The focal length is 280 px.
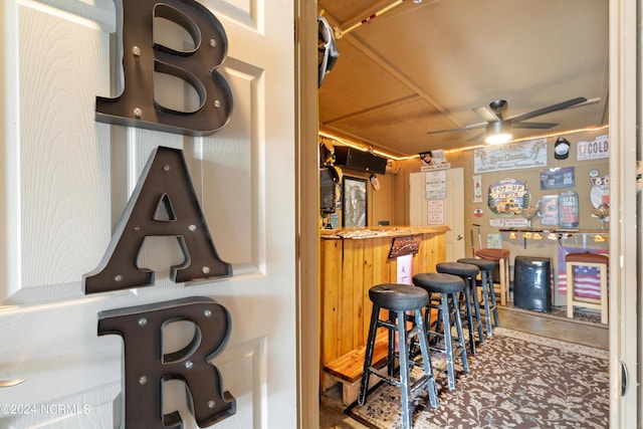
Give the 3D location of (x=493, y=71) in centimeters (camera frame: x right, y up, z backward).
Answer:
(151, 125, -249)

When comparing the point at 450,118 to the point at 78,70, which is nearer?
the point at 78,70

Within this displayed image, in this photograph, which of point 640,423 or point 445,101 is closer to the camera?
point 640,423

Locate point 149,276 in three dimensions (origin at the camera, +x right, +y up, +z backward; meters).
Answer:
(-0.37, -0.13, -0.62)

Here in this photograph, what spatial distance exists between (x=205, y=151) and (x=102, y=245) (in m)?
0.31

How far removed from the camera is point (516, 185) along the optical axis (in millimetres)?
4664

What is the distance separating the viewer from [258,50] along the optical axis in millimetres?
846

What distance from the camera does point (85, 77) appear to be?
582 millimetres

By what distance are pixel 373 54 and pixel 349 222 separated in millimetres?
2961

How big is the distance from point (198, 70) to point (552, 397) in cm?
297

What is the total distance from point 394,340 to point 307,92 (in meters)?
1.98

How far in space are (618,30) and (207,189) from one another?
3.82ft

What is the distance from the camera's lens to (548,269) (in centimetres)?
398

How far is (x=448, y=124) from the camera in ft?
12.7

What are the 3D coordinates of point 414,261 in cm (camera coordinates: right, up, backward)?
(105, -53, -321)

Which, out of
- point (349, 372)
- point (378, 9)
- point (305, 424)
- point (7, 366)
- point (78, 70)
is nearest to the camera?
point (7, 366)

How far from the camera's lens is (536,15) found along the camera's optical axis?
180 centimetres

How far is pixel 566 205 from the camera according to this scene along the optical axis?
4.27 m

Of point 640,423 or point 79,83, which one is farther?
point 640,423

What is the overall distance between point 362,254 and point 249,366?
5.65 feet

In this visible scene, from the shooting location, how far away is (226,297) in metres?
0.76

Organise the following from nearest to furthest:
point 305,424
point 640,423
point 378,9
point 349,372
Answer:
point 640,423, point 305,424, point 378,9, point 349,372

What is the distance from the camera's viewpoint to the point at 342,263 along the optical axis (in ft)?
7.43
